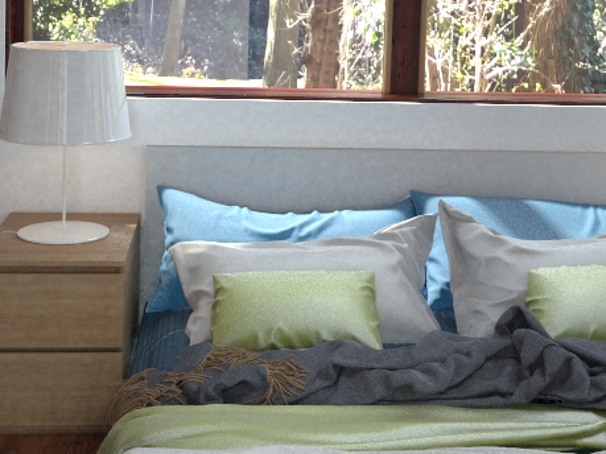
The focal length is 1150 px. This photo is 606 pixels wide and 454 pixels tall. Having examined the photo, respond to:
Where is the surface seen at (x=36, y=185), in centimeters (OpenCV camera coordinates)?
(-90, -15, 393)

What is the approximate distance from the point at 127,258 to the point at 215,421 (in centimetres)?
100

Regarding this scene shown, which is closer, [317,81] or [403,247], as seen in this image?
[403,247]

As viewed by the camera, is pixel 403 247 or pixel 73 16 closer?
pixel 403 247

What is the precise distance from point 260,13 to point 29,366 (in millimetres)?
1412

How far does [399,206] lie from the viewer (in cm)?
390

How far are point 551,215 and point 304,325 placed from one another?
110 cm

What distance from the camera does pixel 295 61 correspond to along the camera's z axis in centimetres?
403

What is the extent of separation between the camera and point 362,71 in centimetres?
406

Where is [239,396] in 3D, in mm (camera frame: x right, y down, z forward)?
(-150, 397, 2864)

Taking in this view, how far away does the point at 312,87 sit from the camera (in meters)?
4.06

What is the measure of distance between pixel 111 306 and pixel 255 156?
802 millimetres

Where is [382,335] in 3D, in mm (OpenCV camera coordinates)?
(228, 304, 3375)

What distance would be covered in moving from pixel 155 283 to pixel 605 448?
1824 mm

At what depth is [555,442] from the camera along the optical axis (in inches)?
104

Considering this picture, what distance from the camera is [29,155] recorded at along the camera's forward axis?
3.91 m

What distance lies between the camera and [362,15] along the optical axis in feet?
13.1

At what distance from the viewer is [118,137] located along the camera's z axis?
3.50 m

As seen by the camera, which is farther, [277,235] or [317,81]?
[317,81]

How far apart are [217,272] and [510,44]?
140 centimetres

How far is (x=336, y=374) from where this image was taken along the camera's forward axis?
112 inches
